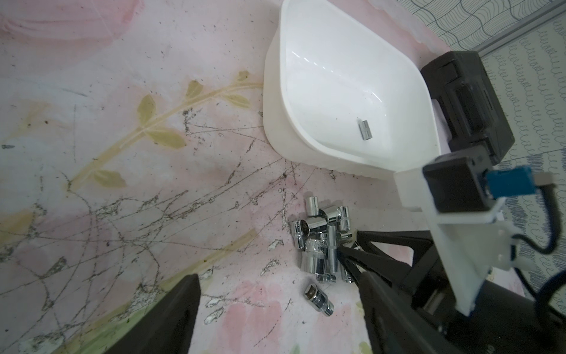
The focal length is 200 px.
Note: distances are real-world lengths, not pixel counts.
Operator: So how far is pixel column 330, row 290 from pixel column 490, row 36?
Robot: 32 inches
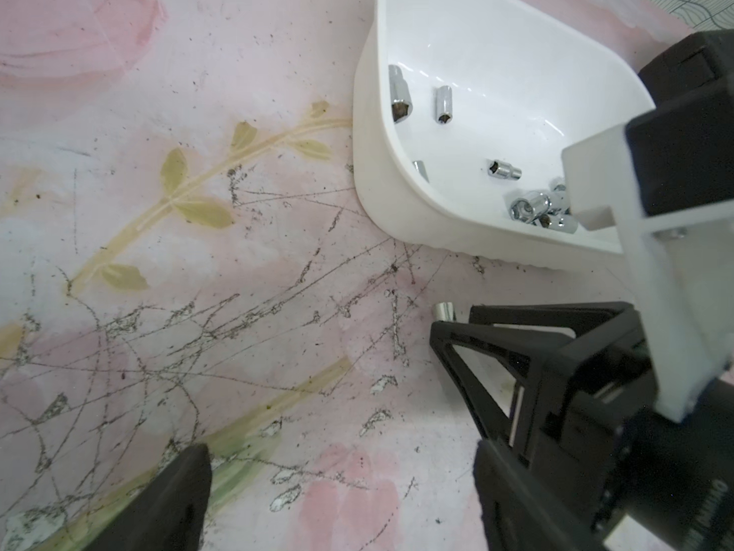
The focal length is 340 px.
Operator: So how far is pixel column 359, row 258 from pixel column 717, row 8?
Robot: 30 inches
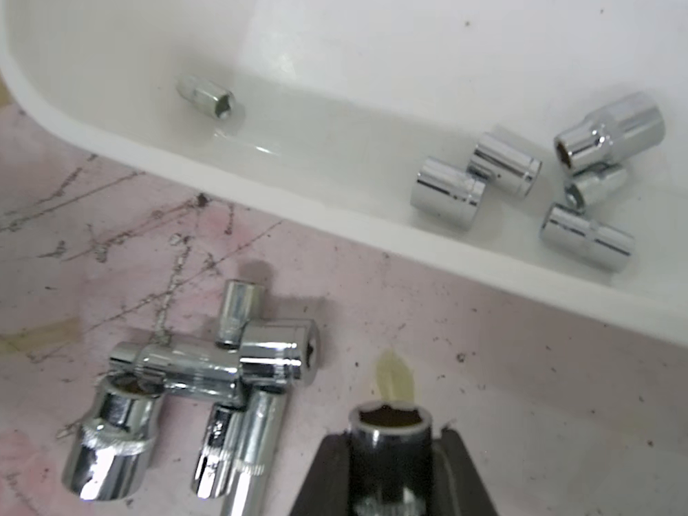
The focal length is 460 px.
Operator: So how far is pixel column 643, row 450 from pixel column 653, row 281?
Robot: 2 inches
